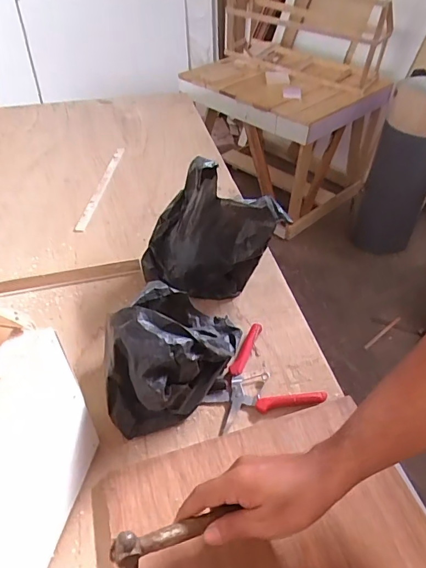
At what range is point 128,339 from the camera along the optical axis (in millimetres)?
483

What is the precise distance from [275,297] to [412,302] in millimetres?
1084

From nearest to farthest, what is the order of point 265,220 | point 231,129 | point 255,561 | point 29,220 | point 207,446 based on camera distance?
1. point 255,561
2. point 207,446
3. point 265,220
4. point 29,220
5. point 231,129

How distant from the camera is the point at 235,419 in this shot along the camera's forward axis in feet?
1.87

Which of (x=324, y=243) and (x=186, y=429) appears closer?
(x=186, y=429)

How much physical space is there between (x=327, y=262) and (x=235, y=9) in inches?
44.95

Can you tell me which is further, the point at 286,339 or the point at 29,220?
the point at 29,220

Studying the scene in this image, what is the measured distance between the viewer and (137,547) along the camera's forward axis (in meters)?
0.38

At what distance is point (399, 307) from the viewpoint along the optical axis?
1.59 metres

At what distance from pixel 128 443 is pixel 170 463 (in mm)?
65

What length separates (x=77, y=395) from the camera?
0.45m

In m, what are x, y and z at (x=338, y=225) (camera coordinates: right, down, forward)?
(0.568, -0.264, 1.906)

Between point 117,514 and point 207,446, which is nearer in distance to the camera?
point 117,514

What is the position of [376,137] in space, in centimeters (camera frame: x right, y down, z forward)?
(72.1, -64.9, 186.6)

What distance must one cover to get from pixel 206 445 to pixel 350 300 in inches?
49.25

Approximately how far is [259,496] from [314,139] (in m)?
1.42

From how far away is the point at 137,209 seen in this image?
881mm

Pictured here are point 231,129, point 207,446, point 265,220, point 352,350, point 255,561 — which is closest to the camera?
point 255,561

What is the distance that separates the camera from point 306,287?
168.3cm

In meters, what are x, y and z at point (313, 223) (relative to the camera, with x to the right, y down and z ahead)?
(0.452, -0.271, 1.907)

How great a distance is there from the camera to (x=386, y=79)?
171.3cm

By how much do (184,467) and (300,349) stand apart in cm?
25.0

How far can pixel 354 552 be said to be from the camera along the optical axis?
45.0 centimetres
